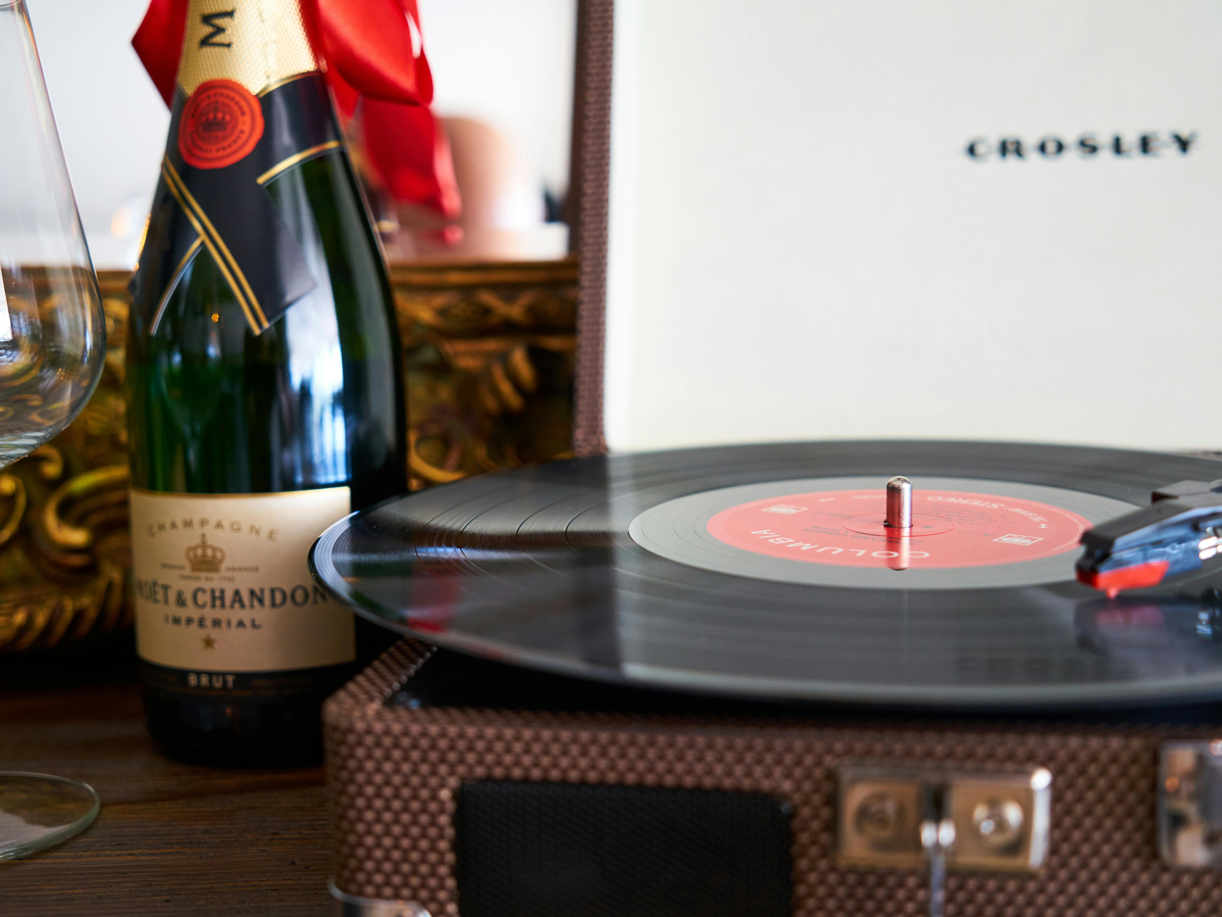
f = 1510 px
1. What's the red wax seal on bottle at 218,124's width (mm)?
28 millimeters
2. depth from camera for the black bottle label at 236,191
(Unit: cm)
45.8 centimeters
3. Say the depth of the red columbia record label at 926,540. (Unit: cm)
40.0 centimeters
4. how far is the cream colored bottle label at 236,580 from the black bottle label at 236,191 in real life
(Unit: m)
0.118 meters
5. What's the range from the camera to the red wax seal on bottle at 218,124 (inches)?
18.1 inches
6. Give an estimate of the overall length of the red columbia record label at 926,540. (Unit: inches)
4.1 inches
